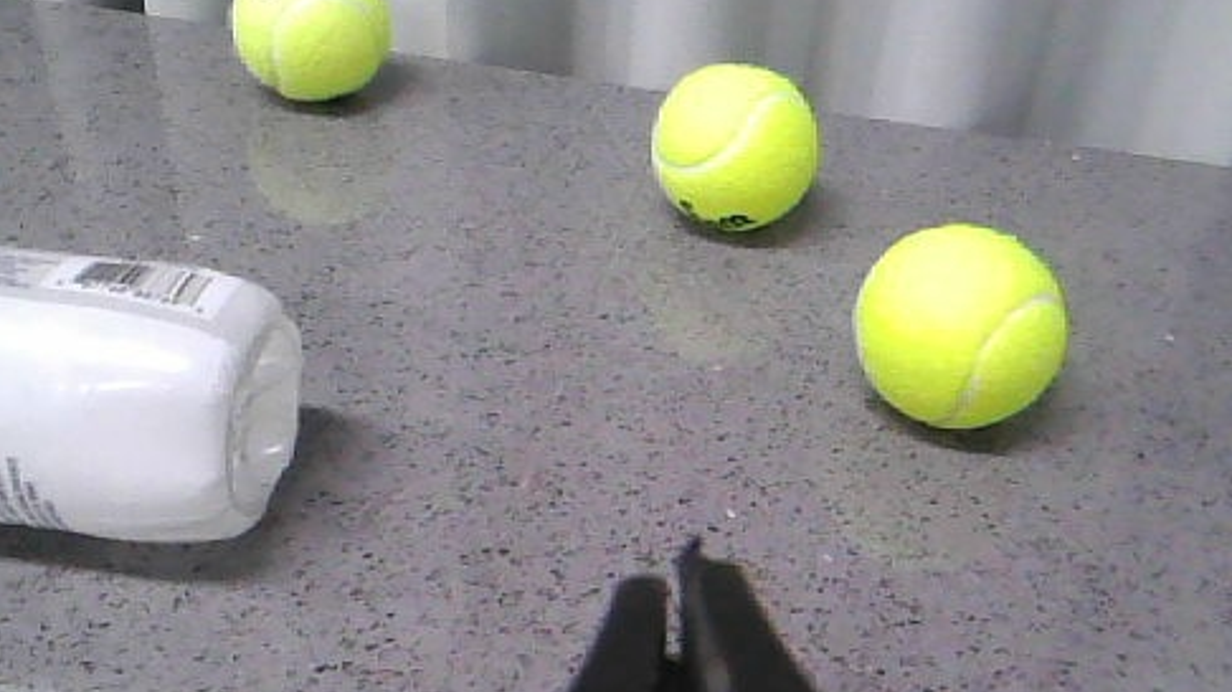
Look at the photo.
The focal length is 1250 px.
The estimated width of the tennis ball at pixel (956, 313) is seven centimetres.
In camera coordinates, the tennis ball at pixel (956, 313) has a depth of thirty-eight centimetres.
